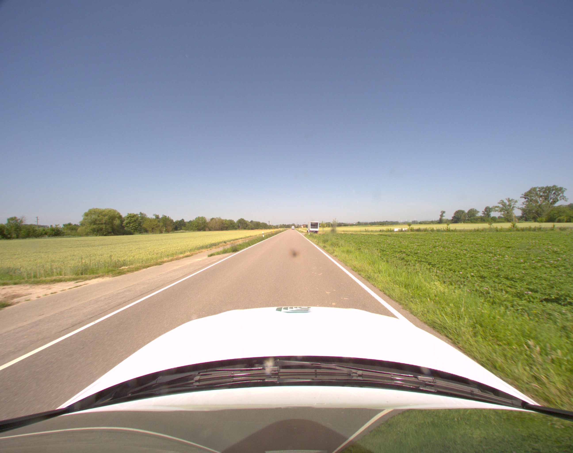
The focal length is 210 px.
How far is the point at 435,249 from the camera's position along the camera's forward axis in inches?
522

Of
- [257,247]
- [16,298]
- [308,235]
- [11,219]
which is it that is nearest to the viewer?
[16,298]

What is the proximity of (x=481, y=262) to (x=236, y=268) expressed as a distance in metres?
9.91

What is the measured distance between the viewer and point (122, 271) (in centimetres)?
1006

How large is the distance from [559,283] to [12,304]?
15033 millimetres

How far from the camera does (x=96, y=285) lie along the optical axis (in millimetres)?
7935

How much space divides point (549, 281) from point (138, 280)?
12.6 meters

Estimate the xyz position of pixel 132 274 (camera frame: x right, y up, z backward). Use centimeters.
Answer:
(-716, -220, -969)

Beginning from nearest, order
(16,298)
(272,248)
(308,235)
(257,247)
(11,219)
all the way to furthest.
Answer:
(16,298) < (272,248) < (257,247) < (308,235) < (11,219)

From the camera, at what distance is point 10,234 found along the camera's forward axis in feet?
249

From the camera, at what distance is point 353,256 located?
9314 mm

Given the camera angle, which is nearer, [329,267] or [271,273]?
[271,273]

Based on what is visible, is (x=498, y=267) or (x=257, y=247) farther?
(x=257, y=247)

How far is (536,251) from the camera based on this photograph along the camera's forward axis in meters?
12.3

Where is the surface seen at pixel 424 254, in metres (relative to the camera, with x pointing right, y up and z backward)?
(6.70, -1.46, -10.67)

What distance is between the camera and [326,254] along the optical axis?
1162 centimetres

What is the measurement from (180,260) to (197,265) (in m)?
5.34

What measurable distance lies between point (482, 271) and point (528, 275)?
1.04m

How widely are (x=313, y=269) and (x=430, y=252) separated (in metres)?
8.06

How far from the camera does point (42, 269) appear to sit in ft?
32.5

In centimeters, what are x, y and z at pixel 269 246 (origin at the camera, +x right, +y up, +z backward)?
(-177, -170, -1775)

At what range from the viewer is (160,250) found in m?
18.0
